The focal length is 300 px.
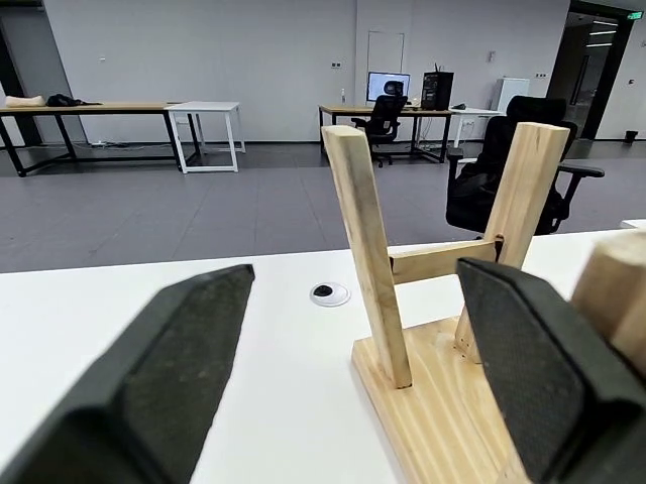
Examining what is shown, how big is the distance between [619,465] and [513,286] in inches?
1.38

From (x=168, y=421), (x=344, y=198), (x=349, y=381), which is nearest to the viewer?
(x=168, y=421)

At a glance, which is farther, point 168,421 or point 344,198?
point 344,198

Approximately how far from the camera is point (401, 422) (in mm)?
251

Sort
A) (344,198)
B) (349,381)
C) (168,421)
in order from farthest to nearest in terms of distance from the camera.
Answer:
(349,381)
(344,198)
(168,421)

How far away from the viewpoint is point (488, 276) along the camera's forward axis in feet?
0.257

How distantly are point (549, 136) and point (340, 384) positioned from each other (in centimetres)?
28.2

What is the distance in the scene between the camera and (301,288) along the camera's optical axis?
470 millimetres

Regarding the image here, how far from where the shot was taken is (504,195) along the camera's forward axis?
0.254m

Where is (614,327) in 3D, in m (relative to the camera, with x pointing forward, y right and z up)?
(0.069, 0.065, -0.016)

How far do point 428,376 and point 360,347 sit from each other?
0.072 meters

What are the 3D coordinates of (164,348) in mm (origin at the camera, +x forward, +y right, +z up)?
(58, -32, -17)

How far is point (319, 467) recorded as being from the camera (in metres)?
0.250

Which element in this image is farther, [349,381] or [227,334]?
[349,381]

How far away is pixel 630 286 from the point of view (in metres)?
0.066

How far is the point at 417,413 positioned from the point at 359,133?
0.745ft

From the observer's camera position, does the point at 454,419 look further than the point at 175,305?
Yes

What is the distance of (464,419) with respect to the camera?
25.5cm

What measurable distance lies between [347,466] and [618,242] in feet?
0.833

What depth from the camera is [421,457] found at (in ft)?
0.751

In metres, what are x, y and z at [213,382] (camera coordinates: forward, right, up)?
(0.074, -0.028, -0.030)

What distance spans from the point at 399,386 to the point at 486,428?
0.073 metres

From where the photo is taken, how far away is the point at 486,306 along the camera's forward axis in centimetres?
7.9
